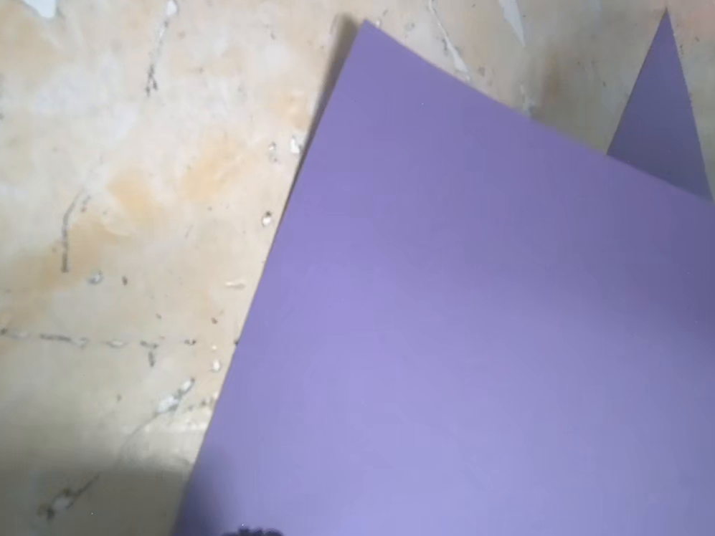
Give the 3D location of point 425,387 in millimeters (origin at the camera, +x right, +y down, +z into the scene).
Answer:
(14, 26, 117)

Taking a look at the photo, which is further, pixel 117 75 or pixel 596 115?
pixel 596 115

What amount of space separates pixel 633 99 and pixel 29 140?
0.289 m

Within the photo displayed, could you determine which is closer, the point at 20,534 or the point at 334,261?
the point at 20,534

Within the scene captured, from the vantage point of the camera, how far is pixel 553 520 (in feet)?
0.458

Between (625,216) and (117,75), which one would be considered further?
(625,216)

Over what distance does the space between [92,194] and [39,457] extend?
1.78 inches

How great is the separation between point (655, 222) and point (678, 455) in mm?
65

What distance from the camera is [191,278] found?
3.80 inches

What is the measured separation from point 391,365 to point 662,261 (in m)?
0.083

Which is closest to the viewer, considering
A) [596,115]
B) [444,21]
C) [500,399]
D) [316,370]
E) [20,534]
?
[20,534]

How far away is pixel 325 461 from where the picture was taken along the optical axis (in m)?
0.103

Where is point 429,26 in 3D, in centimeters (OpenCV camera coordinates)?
(2.0, -6.9, 15.8)

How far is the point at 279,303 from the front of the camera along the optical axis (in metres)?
0.102

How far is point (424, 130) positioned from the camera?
0.118 meters

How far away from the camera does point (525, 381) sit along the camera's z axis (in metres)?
0.132

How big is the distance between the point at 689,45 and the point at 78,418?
0.400m

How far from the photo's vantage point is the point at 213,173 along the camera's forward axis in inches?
3.97

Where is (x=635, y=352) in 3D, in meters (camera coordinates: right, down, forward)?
(0.073, 0.022, 0.147)

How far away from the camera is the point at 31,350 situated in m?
0.074

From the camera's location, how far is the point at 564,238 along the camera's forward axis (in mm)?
136

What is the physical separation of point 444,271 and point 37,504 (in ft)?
0.311

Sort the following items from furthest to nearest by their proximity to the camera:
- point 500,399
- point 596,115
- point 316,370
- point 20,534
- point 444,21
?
point 596,115
point 444,21
point 500,399
point 316,370
point 20,534
